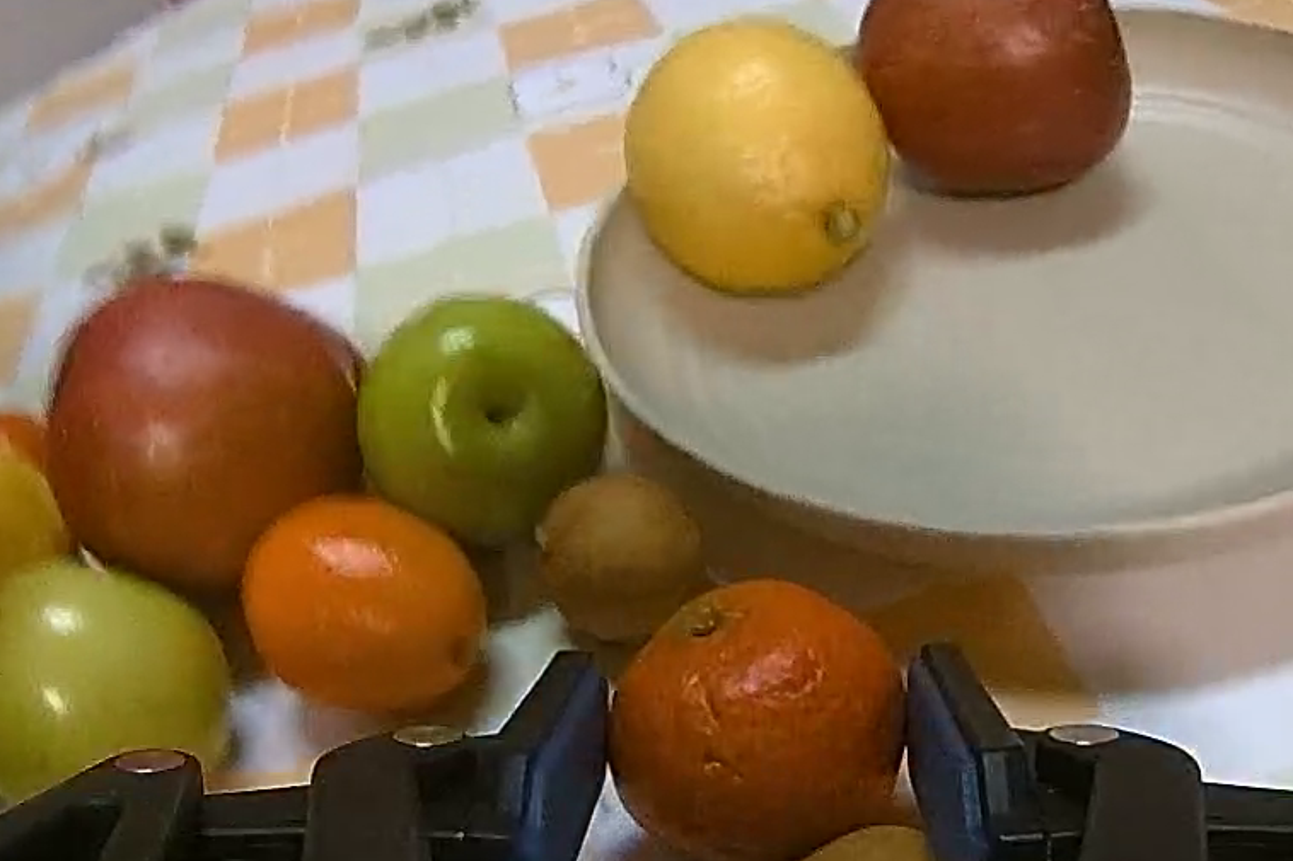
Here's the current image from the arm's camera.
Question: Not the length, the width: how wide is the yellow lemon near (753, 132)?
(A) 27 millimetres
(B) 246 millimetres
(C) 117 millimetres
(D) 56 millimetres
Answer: D

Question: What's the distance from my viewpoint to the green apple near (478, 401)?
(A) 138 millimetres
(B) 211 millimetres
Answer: B

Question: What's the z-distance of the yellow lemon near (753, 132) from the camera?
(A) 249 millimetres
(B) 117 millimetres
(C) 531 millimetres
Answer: A

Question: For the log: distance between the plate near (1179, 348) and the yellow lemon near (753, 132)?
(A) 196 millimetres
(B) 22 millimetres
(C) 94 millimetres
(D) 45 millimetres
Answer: C

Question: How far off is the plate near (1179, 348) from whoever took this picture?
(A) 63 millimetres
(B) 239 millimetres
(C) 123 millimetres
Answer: B

